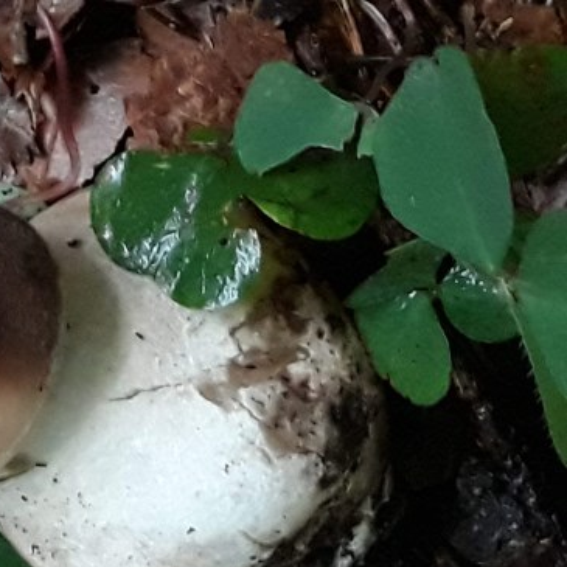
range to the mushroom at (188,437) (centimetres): 22.6
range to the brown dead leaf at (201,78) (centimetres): 25.3
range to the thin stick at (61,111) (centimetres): 27.1
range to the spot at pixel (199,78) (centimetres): 25.3
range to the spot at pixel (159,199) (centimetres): 22.6
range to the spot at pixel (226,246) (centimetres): 22.4
